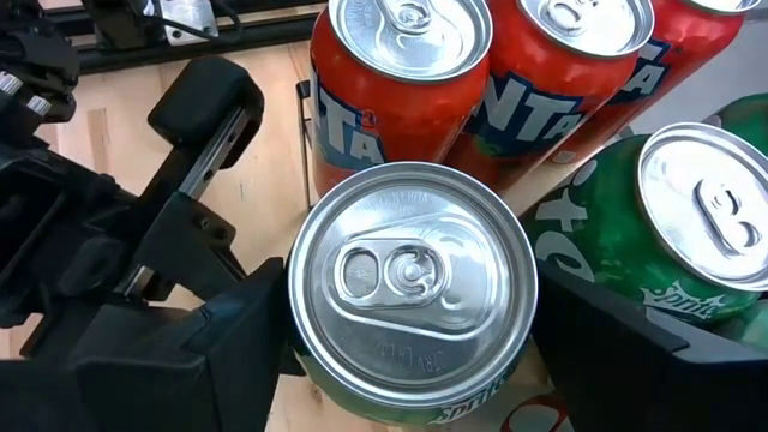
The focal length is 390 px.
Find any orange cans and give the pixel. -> column 402, row 72
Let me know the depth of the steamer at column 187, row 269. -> No steamer in view.
